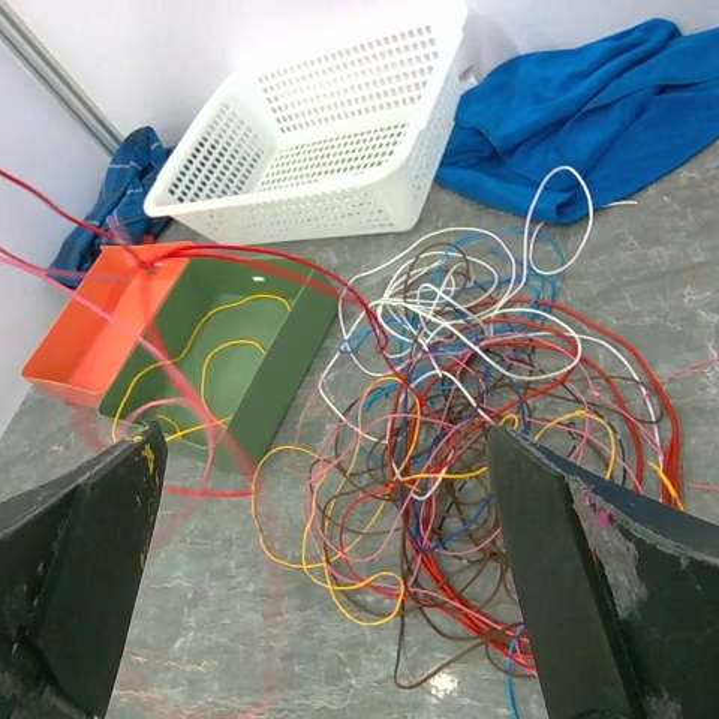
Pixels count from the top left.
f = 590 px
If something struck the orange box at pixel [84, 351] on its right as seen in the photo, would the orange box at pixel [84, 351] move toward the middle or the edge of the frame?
The edge

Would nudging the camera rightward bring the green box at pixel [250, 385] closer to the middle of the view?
No

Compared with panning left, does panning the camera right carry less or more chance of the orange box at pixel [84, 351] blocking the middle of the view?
Less

